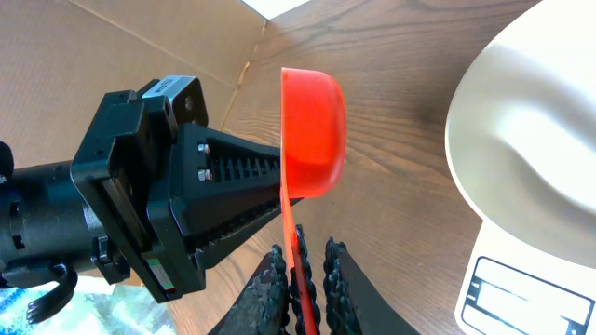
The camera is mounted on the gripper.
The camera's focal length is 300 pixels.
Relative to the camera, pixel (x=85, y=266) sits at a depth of 13.7 cm.
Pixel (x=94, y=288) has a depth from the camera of 75.2 cm.
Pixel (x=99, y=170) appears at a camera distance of 10.6 cm.
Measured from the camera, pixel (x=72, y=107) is 65.4 cm away.
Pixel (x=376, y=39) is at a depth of 45.9 cm.
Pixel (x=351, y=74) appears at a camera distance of 47.7 cm.
